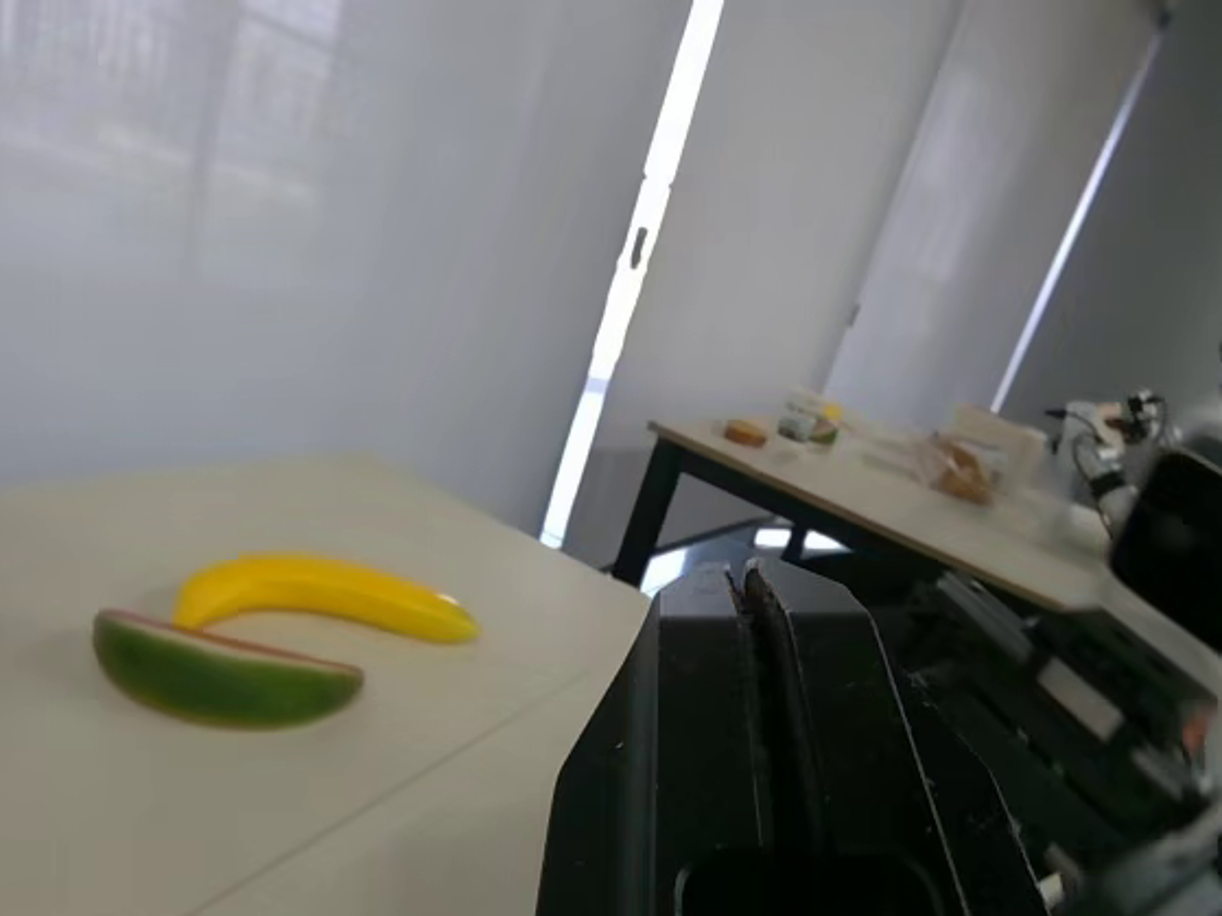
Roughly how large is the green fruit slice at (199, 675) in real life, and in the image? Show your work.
Actual size ≈ 12.4 cm
Edge pixels: (94, 650), (340, 710)
Size in the image = sqrt((340 - 94)^2 + (710 - 650)^2) = 253 px
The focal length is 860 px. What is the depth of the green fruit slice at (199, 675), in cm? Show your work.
Depth = focal length * actual size / size in the image = 860 * 12.4 / 253 = 42.2 cm
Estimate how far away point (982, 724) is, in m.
0.195
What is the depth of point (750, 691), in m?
0.067
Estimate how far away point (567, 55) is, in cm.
105.5
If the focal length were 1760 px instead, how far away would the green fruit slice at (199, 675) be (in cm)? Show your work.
Depth = focal length * actual size / size in the image = 1760 * 12.4 / 253 = 86.3 cm
